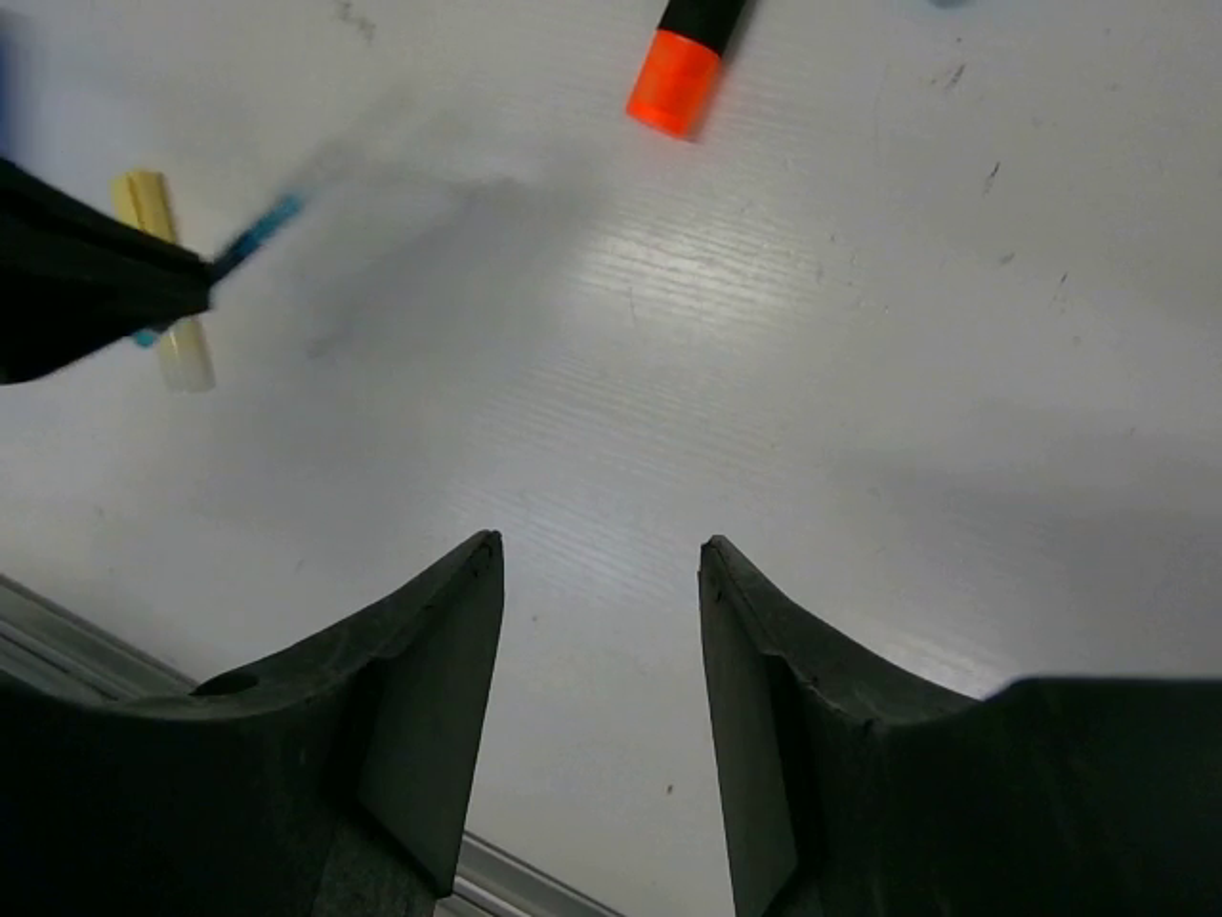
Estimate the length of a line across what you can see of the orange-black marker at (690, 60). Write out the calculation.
Actual size ≈ 2.6 cm
Opposite edges: (652, 46), (716, 71)
Size in the image = √((716 - 652)² + (71 - 46)²) = 69 px
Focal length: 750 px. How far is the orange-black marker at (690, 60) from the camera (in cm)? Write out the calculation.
Distance = focal length × actual size / size in the image = 750 × 2.6 / 69 = 28.3 cm
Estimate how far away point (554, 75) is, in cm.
31.0
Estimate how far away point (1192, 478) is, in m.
0.254
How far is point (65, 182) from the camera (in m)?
0.426
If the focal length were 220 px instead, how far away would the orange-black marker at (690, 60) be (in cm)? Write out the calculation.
Distance = focal length × actual size / size in the image = 220 × 2.6 / 69 = 8.3 cm
